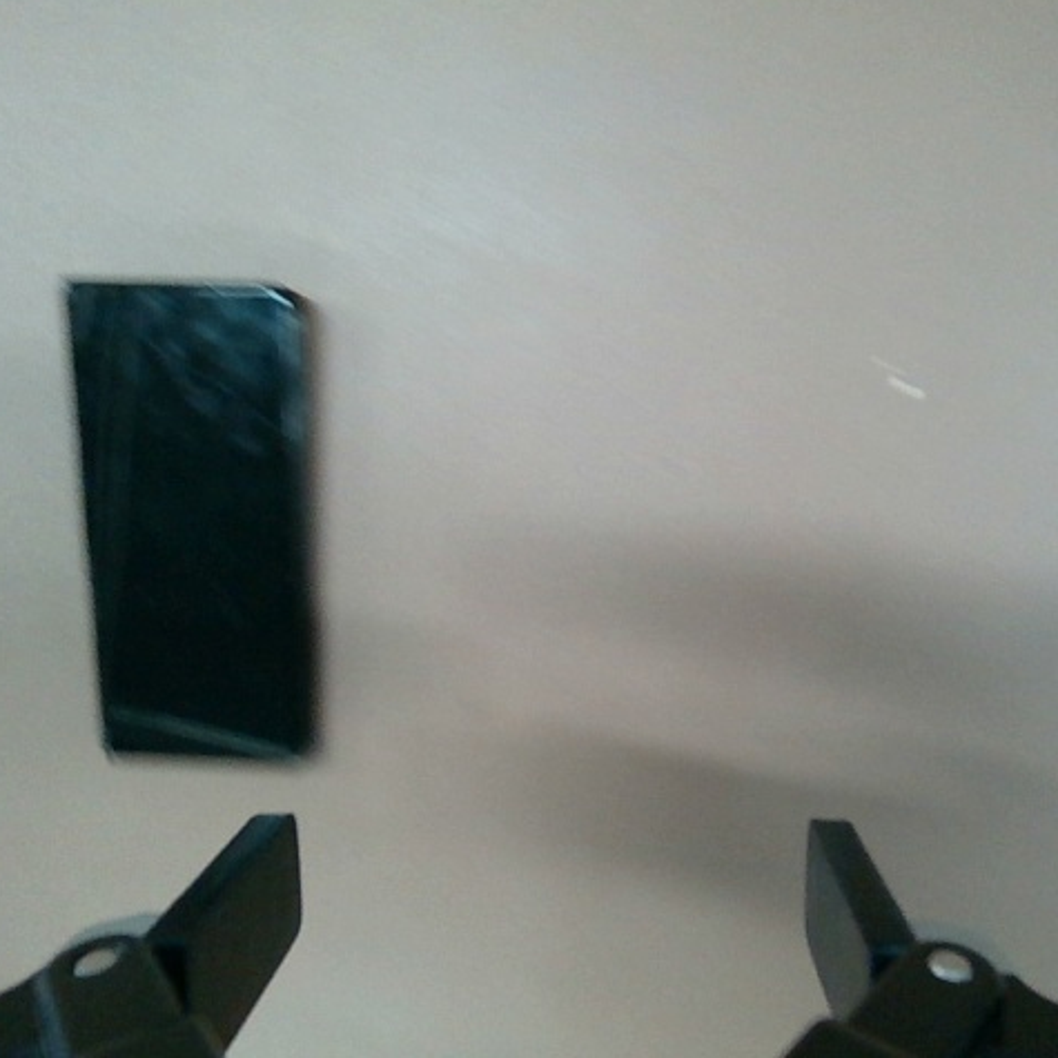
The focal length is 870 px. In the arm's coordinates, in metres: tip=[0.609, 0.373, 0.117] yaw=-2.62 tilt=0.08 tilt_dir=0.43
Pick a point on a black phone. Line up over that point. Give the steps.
Black phone: pixel (190, 368)
Where the gripper would land: (610, 668)
Error right in the image ≈ -0.128 m
Error up in the image ≈ 0.099 m
Image right, in the arm's axes = (cos(yaw), sin(yaw)) = (cos(-2.62), sin(-2.62)) = (-0.867, -0.498)
Image up, in the arm's axes = (-sin(yaw), cos(yaw)) = (0.498, -0.867)
Move = error right × image right + error up × image up = -0.128 × (-0.867, -0.498) + 0.099 × (0.498, -0.867) = (0.160, -0.022) m
New position = tip + move = (0.609, 0.373) + (0.160, -0.022) = (0.769, 0.351) m
Length of the move = √(0.160² + (-0.022)²) = 0.162 m
Lined up before the move (within 0.02 m)? 0.162 ≥ 0.02, so no
